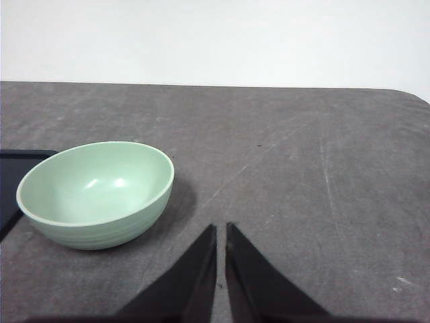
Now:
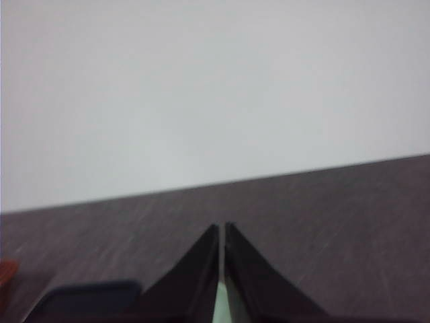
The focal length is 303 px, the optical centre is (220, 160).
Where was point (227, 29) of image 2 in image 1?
out of view
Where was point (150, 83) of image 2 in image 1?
out of view
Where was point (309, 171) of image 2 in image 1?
[268, 88]
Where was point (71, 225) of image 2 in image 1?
out of view
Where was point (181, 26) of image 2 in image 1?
out of view
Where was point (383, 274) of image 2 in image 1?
[326, 172]
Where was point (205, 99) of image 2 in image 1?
out of view
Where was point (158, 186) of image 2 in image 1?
[101, 77]
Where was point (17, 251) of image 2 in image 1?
out of view
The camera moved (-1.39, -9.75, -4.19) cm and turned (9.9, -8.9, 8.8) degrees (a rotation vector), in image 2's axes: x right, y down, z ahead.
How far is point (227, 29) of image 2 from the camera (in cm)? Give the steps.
Match in image 1: out of view, so can't triangulate
Depth: about 64.4 cm
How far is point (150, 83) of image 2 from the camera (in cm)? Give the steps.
Match in image 1: out of view, so can't triangulate
Depth: about 69.5 cm
